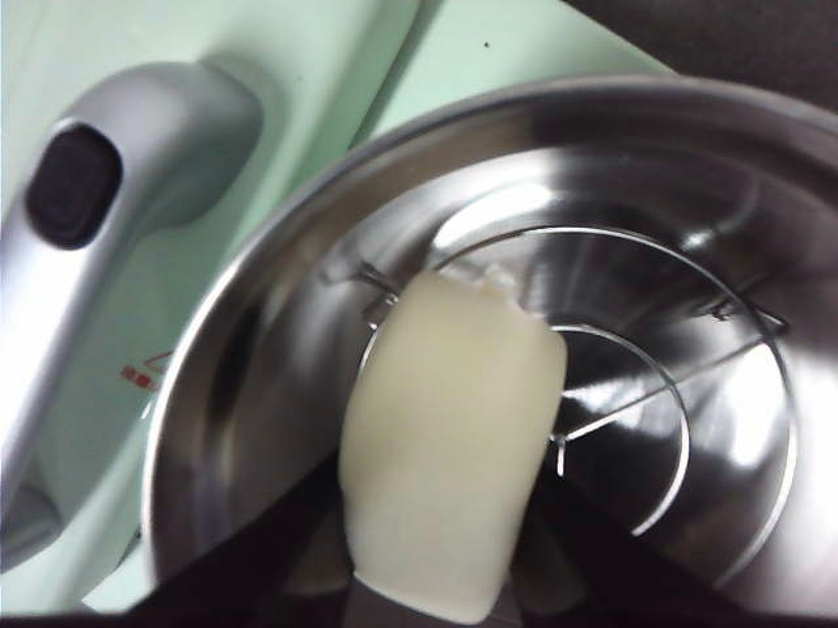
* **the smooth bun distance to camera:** 0.09 m.
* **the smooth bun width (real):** 0.03 m.
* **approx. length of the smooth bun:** 0.06 m.
